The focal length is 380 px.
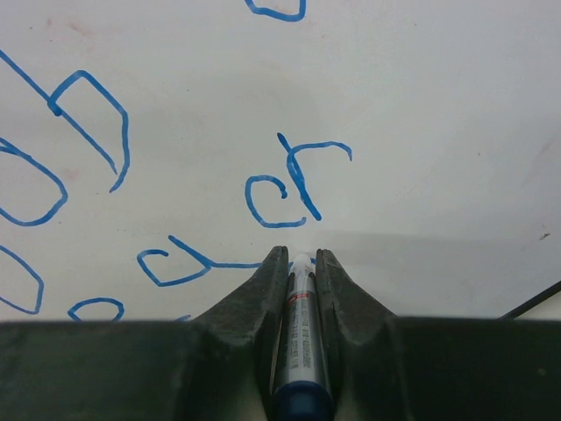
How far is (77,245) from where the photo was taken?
0.586 feet

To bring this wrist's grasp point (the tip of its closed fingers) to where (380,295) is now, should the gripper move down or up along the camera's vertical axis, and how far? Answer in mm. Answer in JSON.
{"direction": "down", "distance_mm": 26}

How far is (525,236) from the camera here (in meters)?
0.19

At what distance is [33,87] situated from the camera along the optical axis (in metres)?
0.15

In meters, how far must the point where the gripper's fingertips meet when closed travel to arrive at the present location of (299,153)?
0.05

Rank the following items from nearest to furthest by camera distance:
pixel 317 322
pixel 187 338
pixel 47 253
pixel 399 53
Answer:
pixel 187 338
pixel 317 322
pixel 399 53
pixel 47 253

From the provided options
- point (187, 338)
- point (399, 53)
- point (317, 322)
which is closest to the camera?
point (187, 338)

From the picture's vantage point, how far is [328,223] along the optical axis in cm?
17.9

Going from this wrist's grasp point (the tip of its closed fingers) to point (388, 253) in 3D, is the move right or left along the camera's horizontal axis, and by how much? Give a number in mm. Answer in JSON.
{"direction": "right", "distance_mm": 46}

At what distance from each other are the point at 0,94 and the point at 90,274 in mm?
83

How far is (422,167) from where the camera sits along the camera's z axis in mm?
170

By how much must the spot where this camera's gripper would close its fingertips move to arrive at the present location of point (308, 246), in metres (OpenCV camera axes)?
(0.005, 0.000, 0.035)

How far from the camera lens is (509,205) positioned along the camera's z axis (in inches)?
7.03

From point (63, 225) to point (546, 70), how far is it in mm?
221

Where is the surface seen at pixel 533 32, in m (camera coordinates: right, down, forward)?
(0.105, -0.074, 0.148)

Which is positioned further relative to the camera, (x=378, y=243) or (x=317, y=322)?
(x=378, y=243)

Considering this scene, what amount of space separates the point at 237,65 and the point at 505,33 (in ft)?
0.36

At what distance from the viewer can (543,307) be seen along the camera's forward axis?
21.5 cm

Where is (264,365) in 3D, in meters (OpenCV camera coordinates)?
(-0.002, 0.025, 0.062)

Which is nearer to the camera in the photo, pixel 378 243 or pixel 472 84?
pixel 472 84

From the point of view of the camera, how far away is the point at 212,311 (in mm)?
86

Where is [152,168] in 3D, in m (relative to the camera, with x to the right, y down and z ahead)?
(-0.054, -0.018, 0.166)

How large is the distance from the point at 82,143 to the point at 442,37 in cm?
15.2

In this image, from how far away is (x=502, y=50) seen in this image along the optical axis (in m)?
0.15

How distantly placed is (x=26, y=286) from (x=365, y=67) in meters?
0.18

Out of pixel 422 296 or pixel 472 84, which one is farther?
pixel 422 296

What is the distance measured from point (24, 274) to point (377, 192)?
16.7 cm
